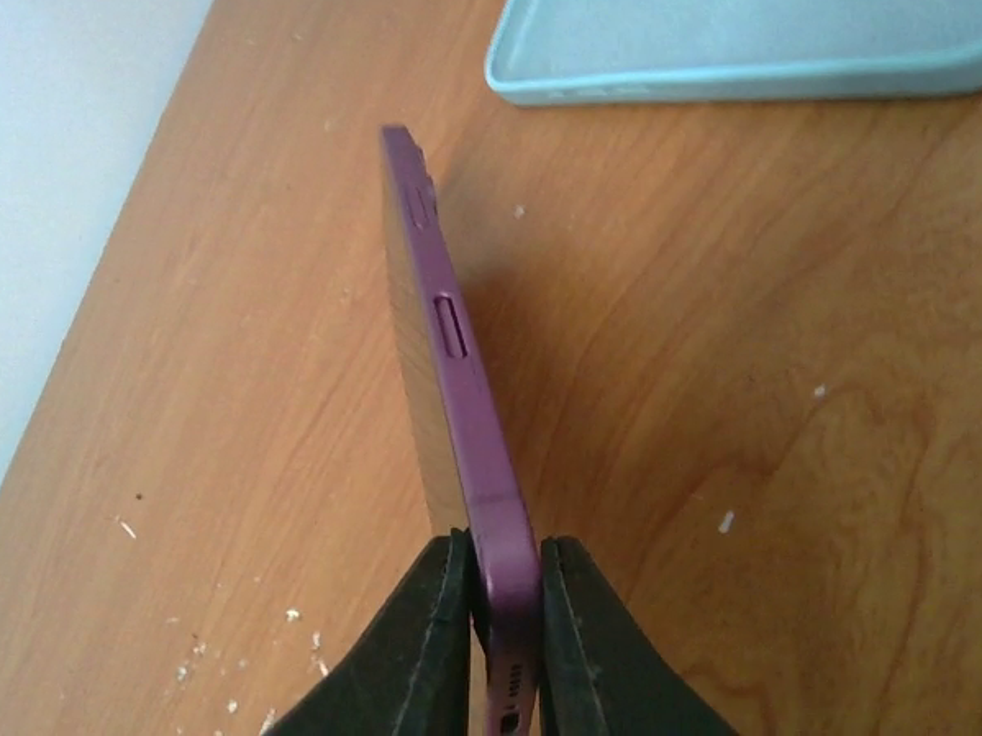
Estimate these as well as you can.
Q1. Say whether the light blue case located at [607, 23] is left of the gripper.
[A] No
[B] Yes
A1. [A]

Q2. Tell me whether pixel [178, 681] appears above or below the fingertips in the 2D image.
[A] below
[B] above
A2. [A]

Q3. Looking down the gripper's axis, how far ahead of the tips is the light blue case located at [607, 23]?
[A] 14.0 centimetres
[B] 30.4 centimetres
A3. [A]

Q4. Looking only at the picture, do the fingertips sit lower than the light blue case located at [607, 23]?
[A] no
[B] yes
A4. [B]

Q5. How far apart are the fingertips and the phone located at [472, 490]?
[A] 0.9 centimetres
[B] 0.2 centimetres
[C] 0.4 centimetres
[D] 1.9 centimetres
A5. [D]

